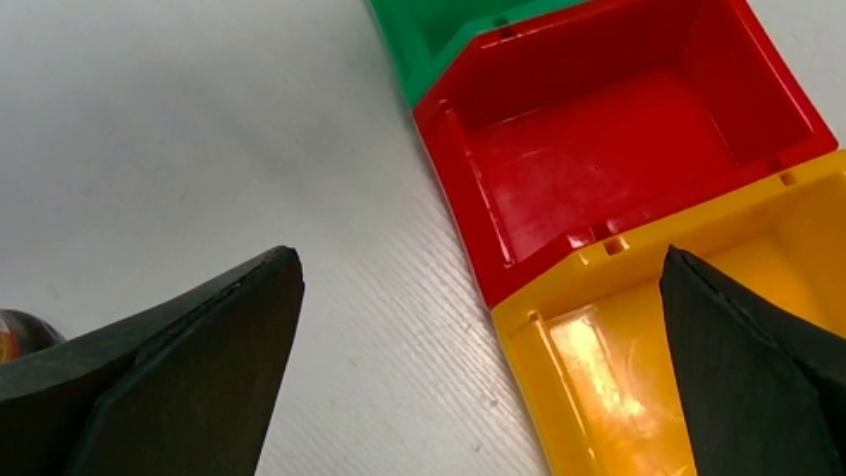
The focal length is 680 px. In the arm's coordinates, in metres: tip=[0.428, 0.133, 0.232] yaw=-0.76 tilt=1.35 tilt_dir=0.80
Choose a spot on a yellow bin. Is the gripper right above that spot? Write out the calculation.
Yellow bin: pixel (805, 238)
Where the gripper would land: (488, 407)
Offset right in the image ≈ 0.162 m
Offset up in the image ≈ 0.079 m
Image right, in the arm's axes = (cos(yaw), sin(yaw)) = (cos(-0.76), sin(-0.76)) = (0.725, -0.689)
Image up, in the arm's axes = (-sin(yaw), cos(yaw)) = (0.689, 0.725)
Move = offset right × image right + offset up × image up = 0.162 × (0.725, -0.689) + 0.079 × (0.689, 0.725) = (0.172, -0.054) m
Target = tip + move = (0.428, 0.133) + (0.172, -0.054) = (0.600, 0.079) m
Distance to move = √(0.172² + (-0.054)²) = 0.180 m
Lined up (within 0.02 m)? 0.180 ≥ 0.02, so no
